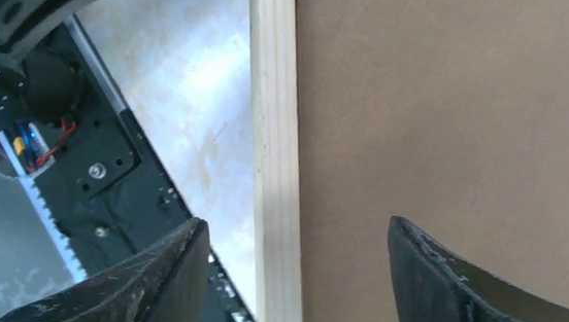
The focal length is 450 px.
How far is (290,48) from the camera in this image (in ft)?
0.570

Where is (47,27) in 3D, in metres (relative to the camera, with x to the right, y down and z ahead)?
(-0.086, -0.049, 0.166)

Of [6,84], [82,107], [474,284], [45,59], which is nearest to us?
[474,284]

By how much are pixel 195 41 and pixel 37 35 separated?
0.220m

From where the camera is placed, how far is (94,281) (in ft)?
0.305

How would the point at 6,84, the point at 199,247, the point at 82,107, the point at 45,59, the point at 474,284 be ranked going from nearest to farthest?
the point at 474,284 → the point at 199,247 → the point at 6,84 → the point at 45,59 → the point at 82,107

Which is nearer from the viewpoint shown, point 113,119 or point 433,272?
point 433,272

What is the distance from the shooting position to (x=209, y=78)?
1.237 feet

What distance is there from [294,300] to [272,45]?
0.321ft

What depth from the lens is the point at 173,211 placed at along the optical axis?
1.276ft

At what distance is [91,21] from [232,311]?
0.285m

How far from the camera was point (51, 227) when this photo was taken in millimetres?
419

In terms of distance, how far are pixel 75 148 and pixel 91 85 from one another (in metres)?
0.058

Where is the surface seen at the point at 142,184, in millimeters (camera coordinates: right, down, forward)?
(-123, 21, 396)

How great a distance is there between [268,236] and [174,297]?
0.211 feet

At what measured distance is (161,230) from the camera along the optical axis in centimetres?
39.2

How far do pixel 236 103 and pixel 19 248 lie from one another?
0.829 feet

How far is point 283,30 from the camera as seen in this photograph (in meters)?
0.174

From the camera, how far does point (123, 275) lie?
0.095 meters

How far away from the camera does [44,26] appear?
16.5 centimetres

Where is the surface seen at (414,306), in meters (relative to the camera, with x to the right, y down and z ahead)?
(0.033, 0.037, 0.111)

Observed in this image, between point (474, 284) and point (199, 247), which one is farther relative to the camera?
point (199, 247)
